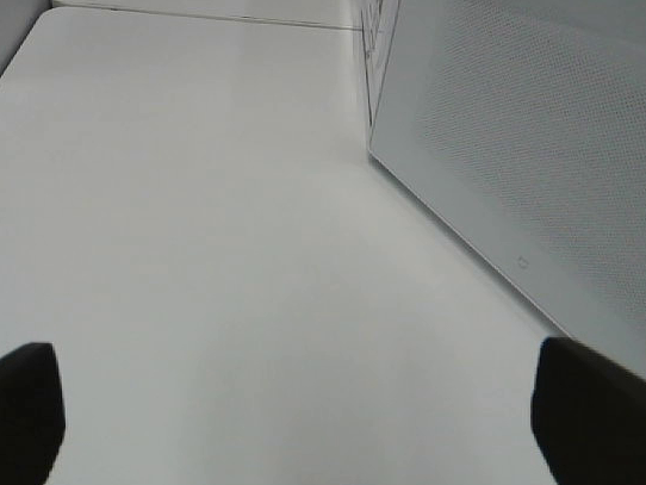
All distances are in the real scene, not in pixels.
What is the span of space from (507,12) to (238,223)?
9.64 inches

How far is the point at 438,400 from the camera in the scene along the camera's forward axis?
0.387 meters

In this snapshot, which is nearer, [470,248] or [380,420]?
[380,420]

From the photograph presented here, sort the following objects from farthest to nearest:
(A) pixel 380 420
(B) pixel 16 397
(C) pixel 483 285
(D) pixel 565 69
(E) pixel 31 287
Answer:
(C) pixel 483 285 → (E) pixel 31 287 → (A) pixel 380 420 → (D) pixel 565 69 → (B) pixel 16 397

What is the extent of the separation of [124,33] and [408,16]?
360 millimetres

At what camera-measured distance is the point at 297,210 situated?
48.9 centimetres

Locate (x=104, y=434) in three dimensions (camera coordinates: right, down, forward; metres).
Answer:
(-0.129, 0.113, 0.347)

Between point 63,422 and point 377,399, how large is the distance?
28.3cm

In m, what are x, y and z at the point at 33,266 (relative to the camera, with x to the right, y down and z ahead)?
(-0.209, 0.017, 0.421)

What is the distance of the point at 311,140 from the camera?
552 millimetres

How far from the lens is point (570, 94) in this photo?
0.343 metres

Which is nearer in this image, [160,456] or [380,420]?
[160,456]

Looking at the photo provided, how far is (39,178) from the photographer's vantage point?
482 mm

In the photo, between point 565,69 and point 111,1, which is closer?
point 565,69

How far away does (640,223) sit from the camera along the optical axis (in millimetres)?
339

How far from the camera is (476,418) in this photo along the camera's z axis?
38.2 cm

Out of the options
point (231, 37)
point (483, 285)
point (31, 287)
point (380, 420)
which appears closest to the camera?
point (380, 420)

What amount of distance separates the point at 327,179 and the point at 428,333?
169 mm

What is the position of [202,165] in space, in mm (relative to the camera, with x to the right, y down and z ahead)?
(-107, -68, 513)

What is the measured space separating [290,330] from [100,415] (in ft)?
0.431

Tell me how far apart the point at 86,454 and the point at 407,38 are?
34.8 cm

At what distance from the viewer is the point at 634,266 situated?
0.353 metres

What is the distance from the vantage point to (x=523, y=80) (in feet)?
1.197
